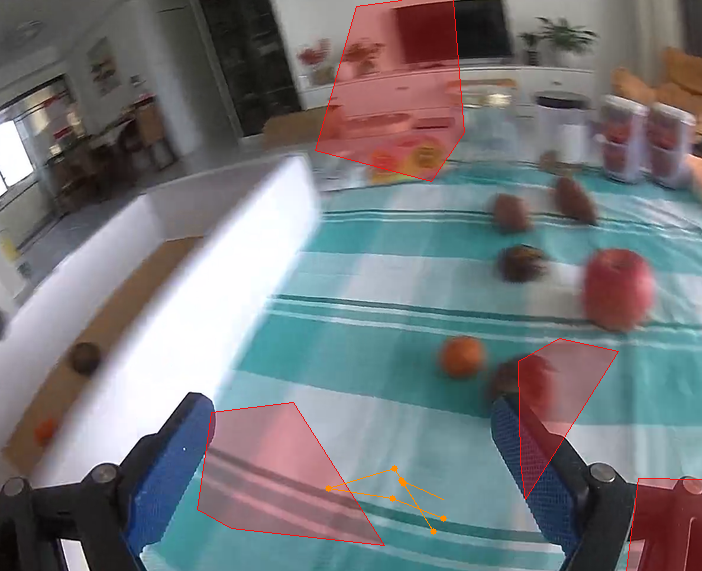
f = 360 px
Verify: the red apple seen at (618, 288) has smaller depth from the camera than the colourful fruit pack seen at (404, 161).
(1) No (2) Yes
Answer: 2
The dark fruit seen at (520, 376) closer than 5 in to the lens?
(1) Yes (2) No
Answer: 2
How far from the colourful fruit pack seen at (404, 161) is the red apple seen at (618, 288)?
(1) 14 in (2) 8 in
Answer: 1
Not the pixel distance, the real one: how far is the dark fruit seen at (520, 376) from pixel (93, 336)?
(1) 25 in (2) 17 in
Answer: 2
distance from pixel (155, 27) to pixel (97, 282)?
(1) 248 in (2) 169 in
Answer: 2
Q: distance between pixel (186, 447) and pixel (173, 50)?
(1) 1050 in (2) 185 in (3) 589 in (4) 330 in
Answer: 2
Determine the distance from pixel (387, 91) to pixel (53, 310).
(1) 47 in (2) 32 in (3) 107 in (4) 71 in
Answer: 3
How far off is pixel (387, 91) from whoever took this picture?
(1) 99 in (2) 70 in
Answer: 1
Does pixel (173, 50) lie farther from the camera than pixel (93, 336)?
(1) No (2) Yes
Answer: 2
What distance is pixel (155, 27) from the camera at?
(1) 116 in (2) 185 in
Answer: 1
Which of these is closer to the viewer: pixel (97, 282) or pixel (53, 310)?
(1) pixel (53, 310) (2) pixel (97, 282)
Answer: 1
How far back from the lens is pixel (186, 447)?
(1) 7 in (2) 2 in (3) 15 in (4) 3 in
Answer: 4
